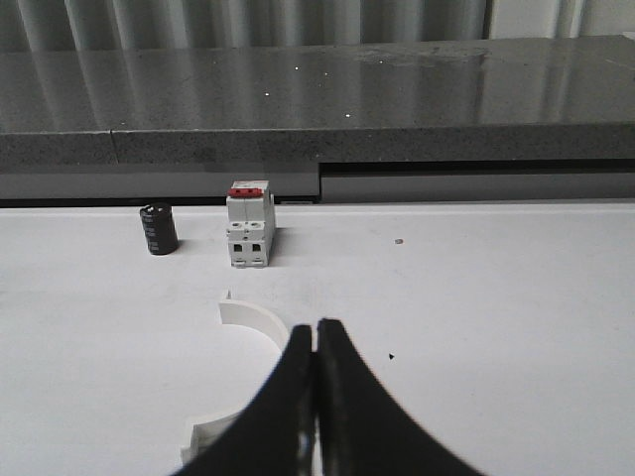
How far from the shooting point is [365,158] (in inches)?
21.54

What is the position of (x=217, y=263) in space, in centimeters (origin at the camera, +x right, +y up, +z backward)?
(-9.5, -3.6, -48.1)

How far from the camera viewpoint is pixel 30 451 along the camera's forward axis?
0.982ft

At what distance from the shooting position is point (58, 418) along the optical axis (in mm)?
321

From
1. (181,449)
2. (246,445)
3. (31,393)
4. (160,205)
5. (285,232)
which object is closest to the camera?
(246,445)

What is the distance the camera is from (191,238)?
0.53 meters

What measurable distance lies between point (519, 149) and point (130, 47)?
827mm

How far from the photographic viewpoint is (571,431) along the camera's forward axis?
297 millimetres

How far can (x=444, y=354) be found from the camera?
1.177 feet

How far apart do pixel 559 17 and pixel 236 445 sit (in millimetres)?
1102

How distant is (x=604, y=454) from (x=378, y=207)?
341 mm

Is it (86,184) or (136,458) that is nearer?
(136,458)

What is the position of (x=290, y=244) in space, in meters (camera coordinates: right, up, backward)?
(-0.025, -0.019, -0.508)

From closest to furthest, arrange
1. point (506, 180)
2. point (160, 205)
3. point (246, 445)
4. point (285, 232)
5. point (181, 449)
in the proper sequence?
point (246, 445) → point (181, 449) → point (160, 205) → point (285, 232) → point (506, 180)

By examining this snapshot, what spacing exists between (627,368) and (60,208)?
1.966 ft

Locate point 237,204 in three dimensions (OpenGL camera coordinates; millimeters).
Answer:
(-71, 20, -454)

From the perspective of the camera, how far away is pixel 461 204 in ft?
1.87

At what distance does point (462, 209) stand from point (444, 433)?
311 millimetres

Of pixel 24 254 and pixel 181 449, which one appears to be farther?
pixel 24 254

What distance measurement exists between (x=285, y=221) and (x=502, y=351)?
0.28 m

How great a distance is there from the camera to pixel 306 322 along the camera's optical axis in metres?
0.40

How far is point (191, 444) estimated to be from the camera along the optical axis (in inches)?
11.15

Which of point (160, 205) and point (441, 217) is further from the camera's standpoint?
point (441, 217)
